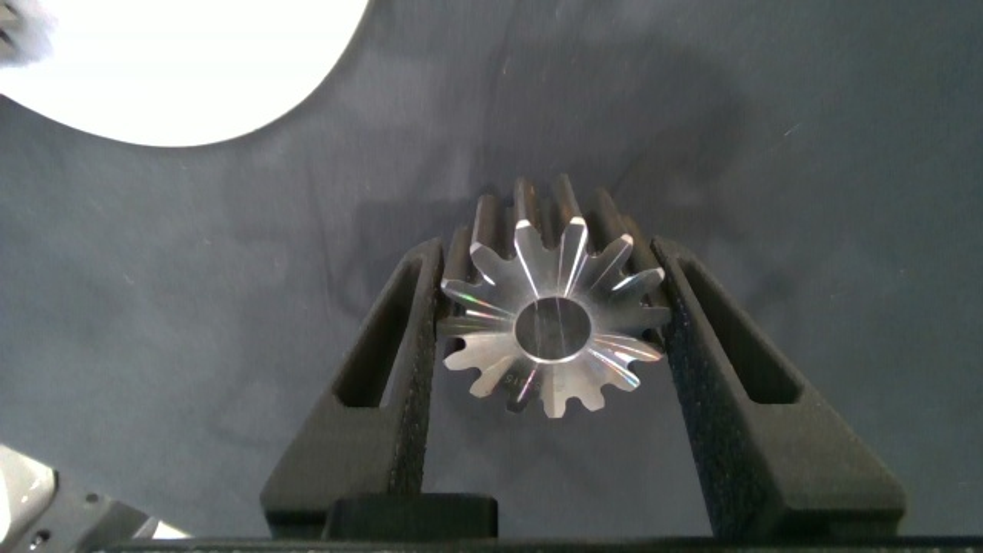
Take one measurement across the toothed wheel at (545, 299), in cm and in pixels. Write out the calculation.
Actual size ≈ 4.4 cm
Edge pixels: (474, 264), (661, 357)
Size in the image = sqrt((661 - 474)^2 + (357 - 264)^2) = 209 px
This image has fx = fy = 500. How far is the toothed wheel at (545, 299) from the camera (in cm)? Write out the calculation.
Distance from the camera = focal length * actual size / size in the image = 500 * 4.4 / 209 = 10.5 cm
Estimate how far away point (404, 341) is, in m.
0.09
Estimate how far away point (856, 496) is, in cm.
6.2
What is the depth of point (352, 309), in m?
0.17
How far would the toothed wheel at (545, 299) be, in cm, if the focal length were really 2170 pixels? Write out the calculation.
Distance from the camera = focal length * actual size / size in the image = 2170 * 4.4 / 209 = 45.7 cm
